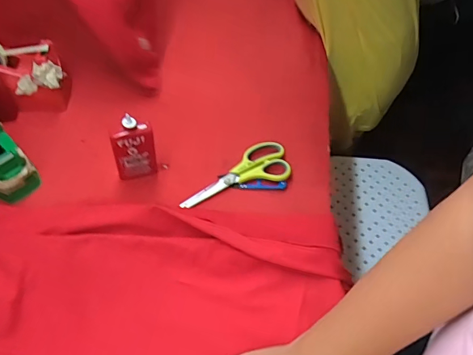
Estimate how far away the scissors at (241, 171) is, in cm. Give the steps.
Edge pixels: (179, 203), (287, 181)
Real span across the view ≈ 16.5 cm
Apparent span = √((287 − 179)² + (203 − 181)²) = 110 px
Focal length ≈ 410 px
Distance from the camera = focal length × real span ÷ apparent span = 410 × 16.5 ÷ 110 = 61.5 cm
